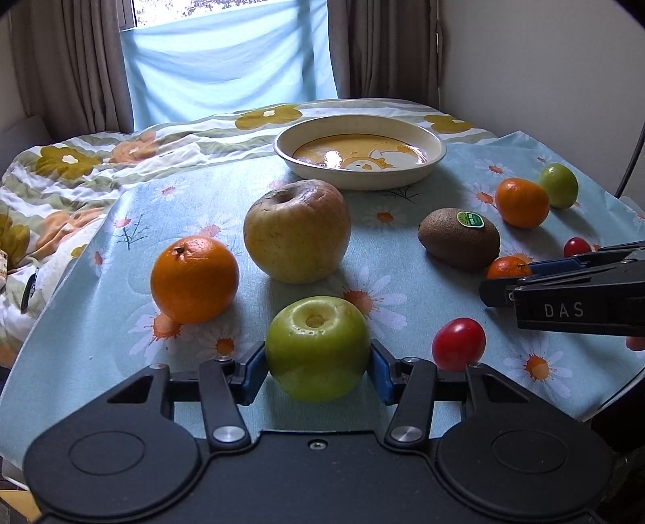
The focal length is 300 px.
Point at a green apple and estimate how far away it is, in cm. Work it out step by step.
Position in the image: (317, 346)
Edge pixels: (266, 359), (369, 339)
Size in the image = √((369 - 266)² + (359 - 339)²) = 105 px
True size ≈ 4.5 cm
Distance = focal length · true size / size in the image = 300 · 4.5 / 105 = 12.9 cm
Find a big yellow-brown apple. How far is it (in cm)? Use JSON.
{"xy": [298, 228], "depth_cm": 17.2}
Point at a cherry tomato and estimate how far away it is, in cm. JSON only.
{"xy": [460, 342], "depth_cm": 14.2}
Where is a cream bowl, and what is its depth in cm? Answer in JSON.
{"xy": [375, 175], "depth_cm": 25.8}
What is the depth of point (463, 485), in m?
0.04
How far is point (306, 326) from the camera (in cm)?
12.8
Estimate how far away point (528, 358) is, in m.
0.15
